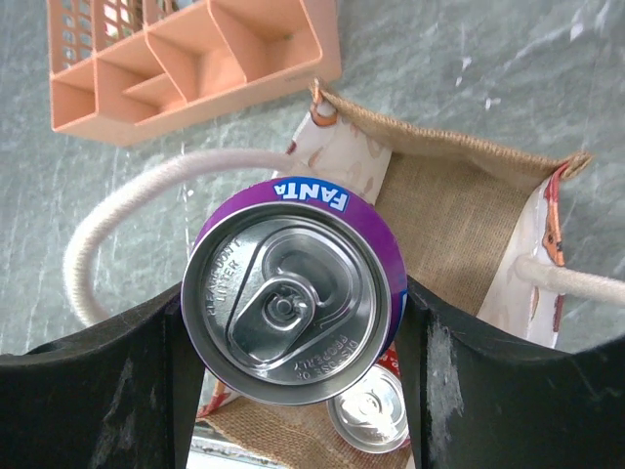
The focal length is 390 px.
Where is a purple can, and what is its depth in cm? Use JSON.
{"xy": [294, 283], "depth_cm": 9.8}
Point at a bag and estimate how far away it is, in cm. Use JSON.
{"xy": [459, 199], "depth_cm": 31.3}
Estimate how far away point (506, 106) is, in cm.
30.2
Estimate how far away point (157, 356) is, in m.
0.087
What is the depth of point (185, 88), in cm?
40.2
